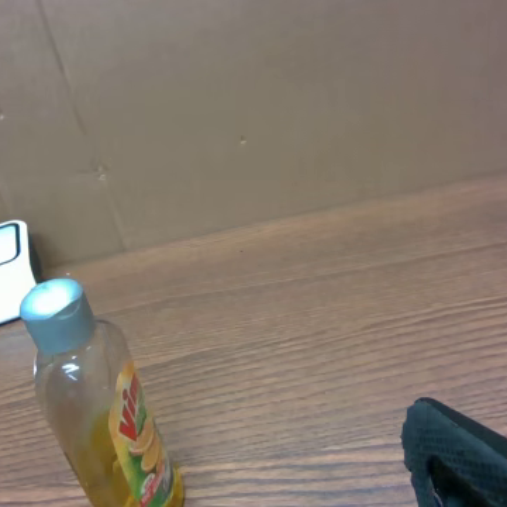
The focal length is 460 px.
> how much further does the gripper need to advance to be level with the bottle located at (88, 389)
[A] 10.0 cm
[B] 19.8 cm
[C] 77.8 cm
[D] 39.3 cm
[A]
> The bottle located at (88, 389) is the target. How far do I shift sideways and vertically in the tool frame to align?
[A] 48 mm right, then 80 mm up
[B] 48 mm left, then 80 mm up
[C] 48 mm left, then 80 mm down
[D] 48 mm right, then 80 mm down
[C]
